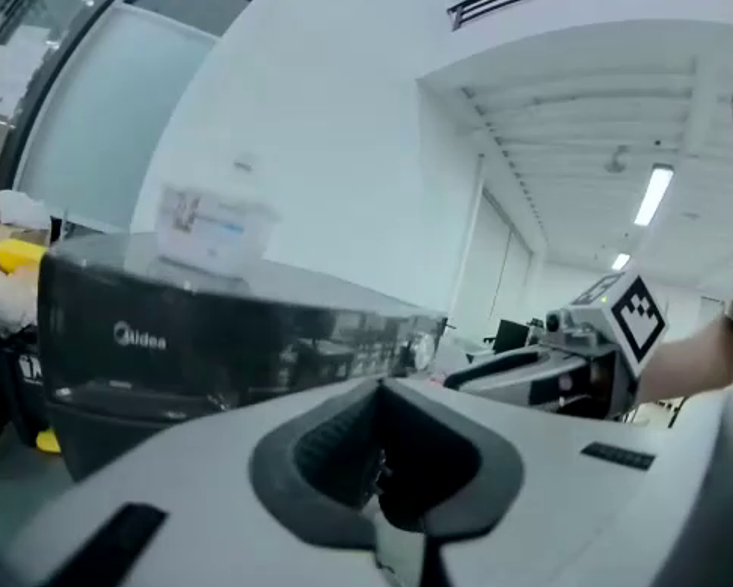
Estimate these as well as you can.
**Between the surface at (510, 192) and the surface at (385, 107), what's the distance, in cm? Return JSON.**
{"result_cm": 235.2}

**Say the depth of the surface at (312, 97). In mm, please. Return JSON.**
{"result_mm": 882}

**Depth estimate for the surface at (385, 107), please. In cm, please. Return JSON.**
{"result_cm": 113.8}

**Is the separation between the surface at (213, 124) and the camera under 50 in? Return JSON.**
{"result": true}

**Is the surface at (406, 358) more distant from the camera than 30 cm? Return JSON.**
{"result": true}

